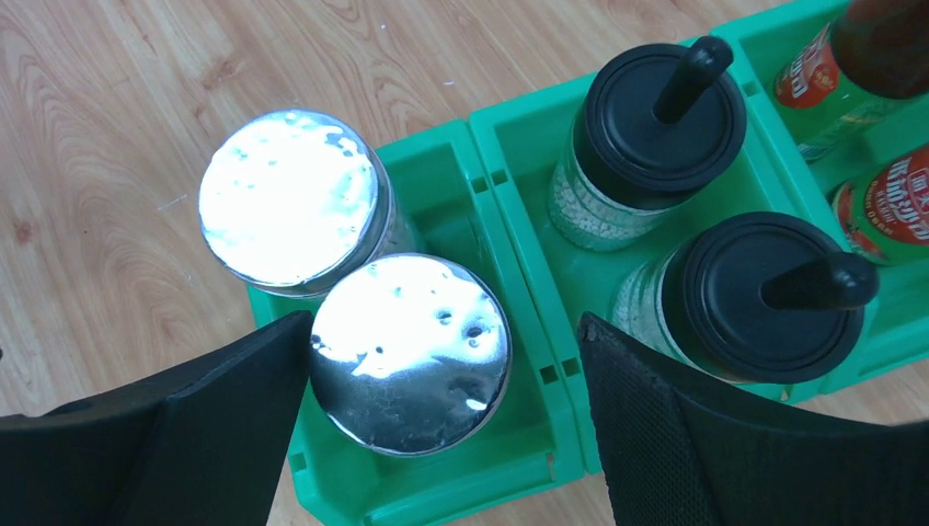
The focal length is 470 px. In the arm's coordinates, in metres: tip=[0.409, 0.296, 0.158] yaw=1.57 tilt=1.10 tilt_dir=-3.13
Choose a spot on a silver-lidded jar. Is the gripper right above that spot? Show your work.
Silver-lidded jar: pixel (301, 216)
Going straight down, the gripper lands at: (441, 321)
Offset right in the picture: about -0.039 m
Offset up in the picture: about 0.029 m
Picture right, in the arm's axes = (cos(yaw), sin(yaw)) = (cos(1.57), sin(1.57)) = (0.001, 1.000)
Picture up, in the arm's axes = (-sin(yaw), cos(yaw)) = (-1.000, 0.001)
Move = offset right * picture right + offset up * picture up = -0.039 * (0.001, 1.000) + 0.029 * (-1.000, 0.001) = (-0.029, -0.039) m
Target = tip + move = (0.409, 0.296) + (-0.029, -0.039) = (0.380, 0.257) m
Length of the move = sqrt((-0.029)^2 + (-0.039)^2) = 0.049 m
Lined up (within 0.02 m)? 0.049 >= 0.02, so no
